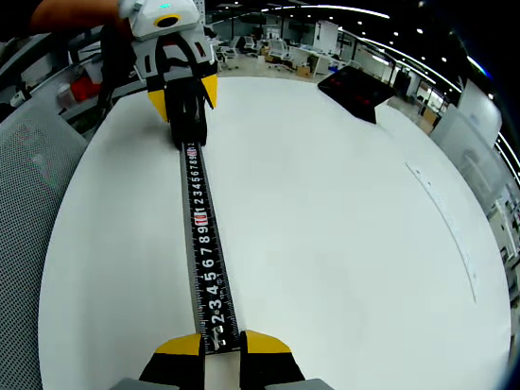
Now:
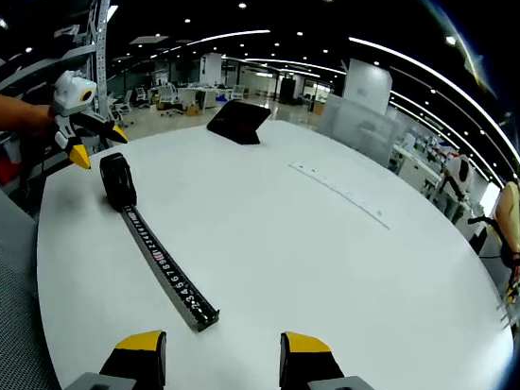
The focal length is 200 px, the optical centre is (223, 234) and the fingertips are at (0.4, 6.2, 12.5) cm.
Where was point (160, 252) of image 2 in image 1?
[206, 214]
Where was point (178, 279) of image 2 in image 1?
[212, 265]
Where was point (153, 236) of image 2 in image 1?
[207, 188]
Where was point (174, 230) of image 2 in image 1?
[236, 191]
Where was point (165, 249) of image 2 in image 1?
[214, 212]
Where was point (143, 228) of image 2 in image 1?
[198, 173]
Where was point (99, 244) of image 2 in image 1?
[143, 182]
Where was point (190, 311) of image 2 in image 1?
[206, 326]
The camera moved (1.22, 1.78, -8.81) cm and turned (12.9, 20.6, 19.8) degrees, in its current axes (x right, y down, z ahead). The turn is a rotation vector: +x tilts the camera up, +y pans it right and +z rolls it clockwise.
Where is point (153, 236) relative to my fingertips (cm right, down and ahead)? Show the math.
Same point in image 1: (207, 188)
Lens distortion: too large to triangulate
Depth by eye ≈ 25.0 cm
Right of the camera ≈ -9.1 cm
Down from the camera ≈ 0.3 cm
From the fingertips = (right, down, depth) − fingertips = (-9.1, 0.3, 25.0) − (0.4, 6.2, 12.5) = (-9.5, -5.9, 12.5) cm
Would the fingertips close on that exact spot? no
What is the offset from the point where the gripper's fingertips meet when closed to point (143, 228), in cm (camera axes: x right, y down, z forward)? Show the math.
Same point in image 1: (198, 173)
Lens distortion: too large to triangulate
Depth by eye ≈ 25.9 cm
Right of the camera ≈ -11.0 cm
Down from the camera ≈ -0.8 cm
From the fingertips = (right, down, depth) − fingertips = (-11.0, -0.8, 25.9) − (0.4, 6.2, 12.5) = (-11.4, -7.0, 13.4) cm
Would the fingertips close on that exact spot? no
